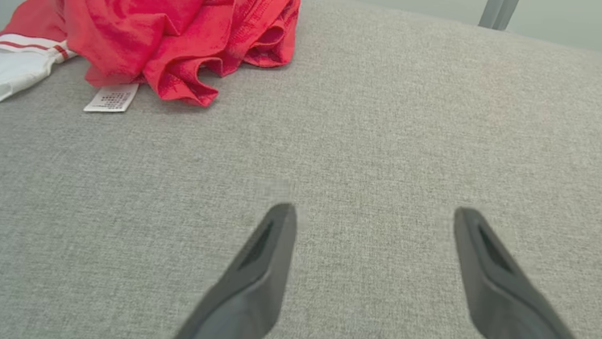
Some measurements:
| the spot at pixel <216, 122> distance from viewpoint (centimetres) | 26 |
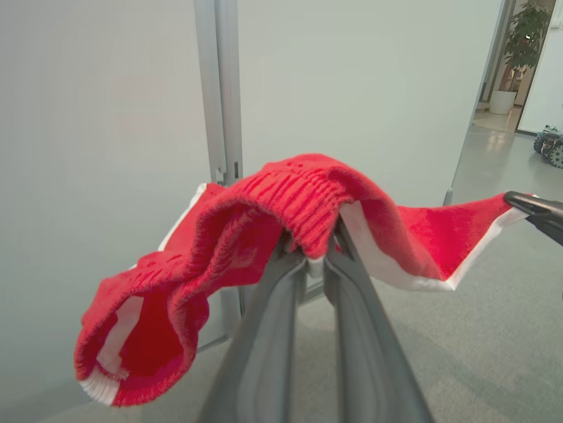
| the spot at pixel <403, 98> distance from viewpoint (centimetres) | 74 |
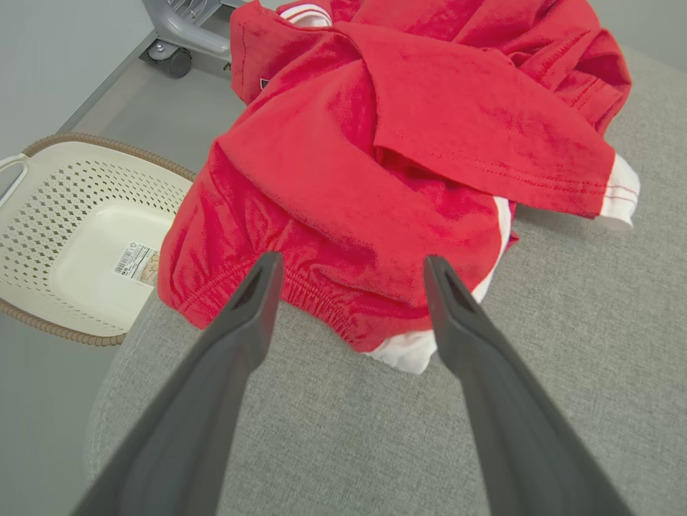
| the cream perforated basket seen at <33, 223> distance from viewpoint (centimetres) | 48 |
